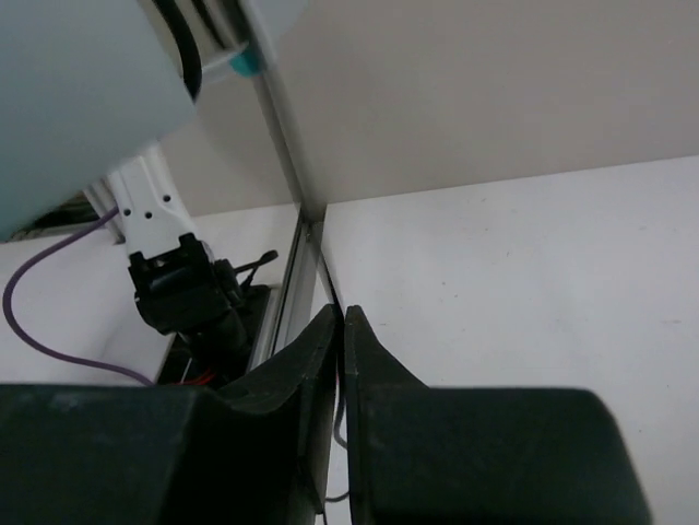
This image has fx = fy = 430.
Along the optical axis, point 597,146 is offset behind point 627,468 by 23 inches.
Point 614,163 has a depth from the camera of 25 inches.
Out of point 338,211 and point 248,361, the one further from the camera is point 338,211.
For point 429,190 versus point 495,412, closer to the camera is point 495,412.
The actual distance between point 495,412 and point 429,190 is close to 26 inches.
